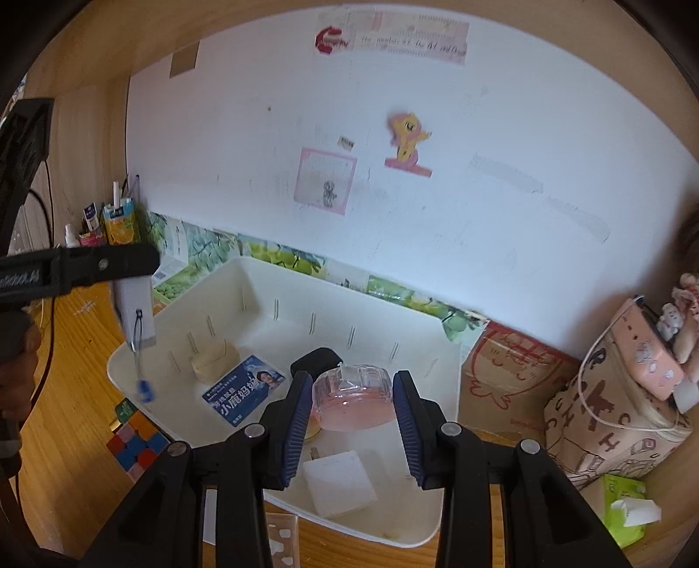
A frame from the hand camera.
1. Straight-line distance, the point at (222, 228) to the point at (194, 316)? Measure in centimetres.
16.6
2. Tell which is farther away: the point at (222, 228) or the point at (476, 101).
point at (222, 228)
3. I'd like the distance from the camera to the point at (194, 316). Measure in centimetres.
29.0
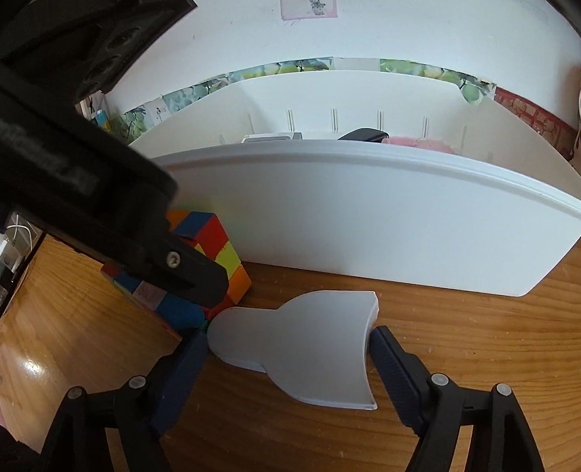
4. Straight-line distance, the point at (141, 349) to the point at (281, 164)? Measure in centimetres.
14.0
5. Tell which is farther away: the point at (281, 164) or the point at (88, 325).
point at (88, 325)
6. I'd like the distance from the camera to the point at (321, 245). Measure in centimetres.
12.6
